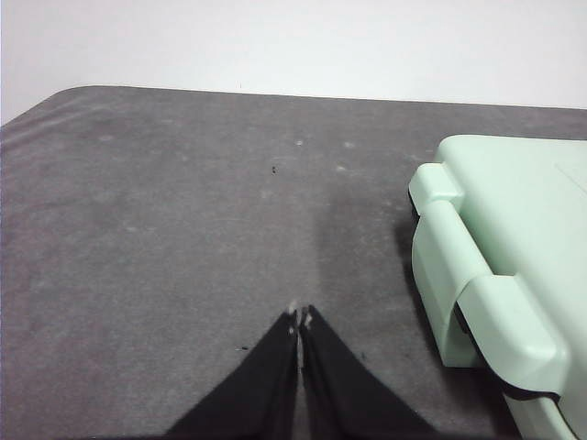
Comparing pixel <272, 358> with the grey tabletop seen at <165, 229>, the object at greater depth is the grey tabletop seen at <165, 229>.
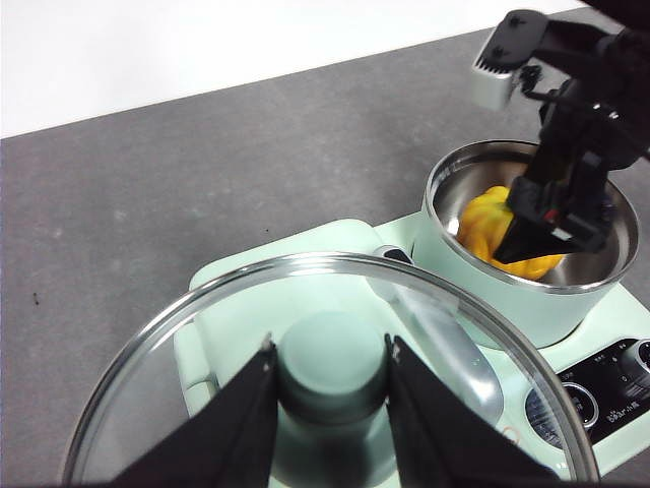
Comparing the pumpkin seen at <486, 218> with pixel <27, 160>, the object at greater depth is pixel <27, 160>.
